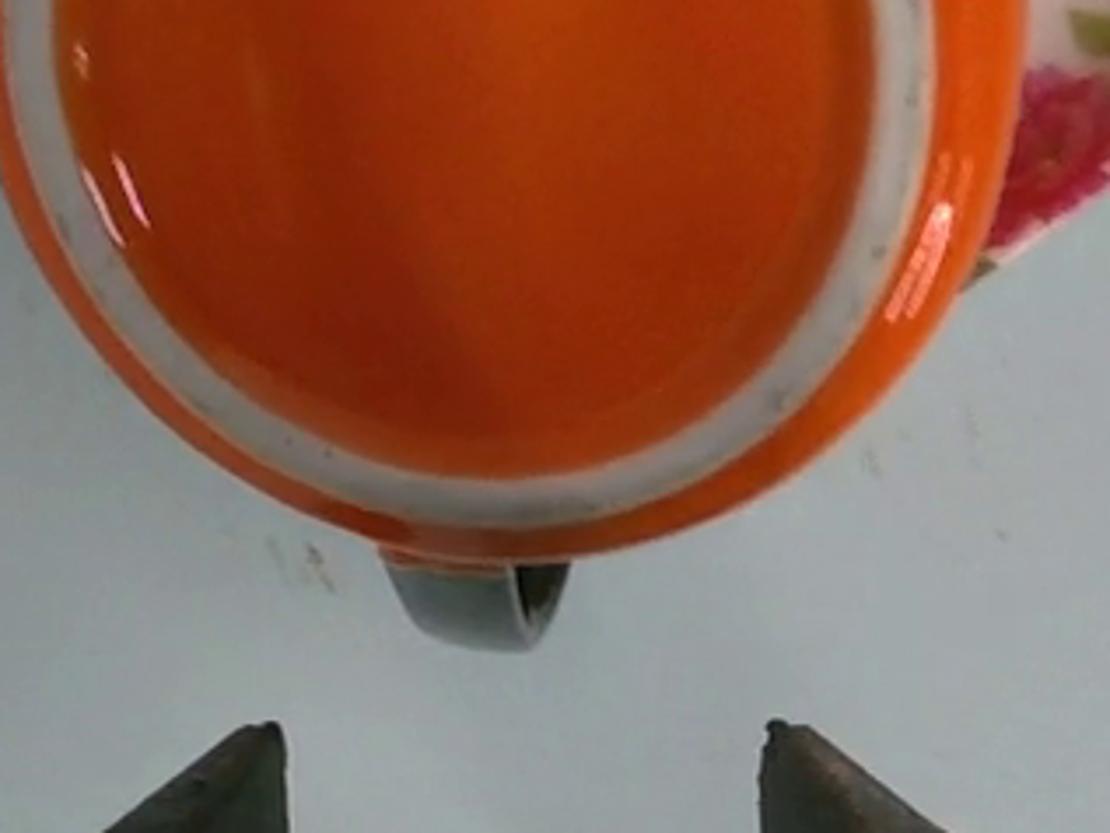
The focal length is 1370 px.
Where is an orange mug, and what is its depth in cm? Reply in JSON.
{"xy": [502, 127], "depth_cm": 10.3}
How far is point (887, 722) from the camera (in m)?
0.226
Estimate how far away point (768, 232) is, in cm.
10.2
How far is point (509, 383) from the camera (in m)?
0.112
